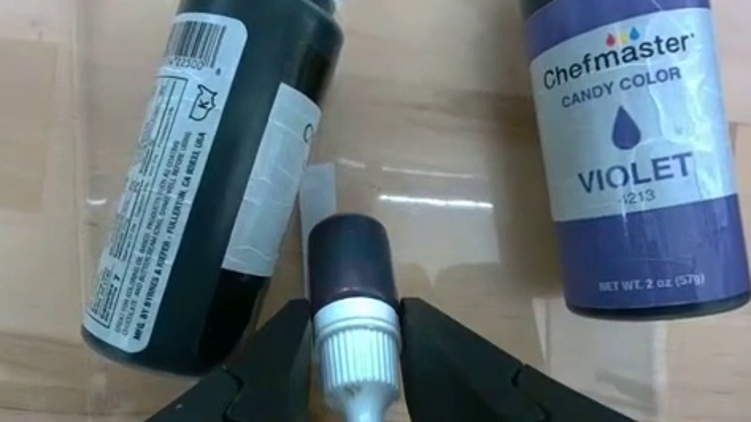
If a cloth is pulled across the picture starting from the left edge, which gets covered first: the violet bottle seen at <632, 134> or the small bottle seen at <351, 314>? The small bottle
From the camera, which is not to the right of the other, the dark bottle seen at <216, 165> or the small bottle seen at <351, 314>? The dark bottle
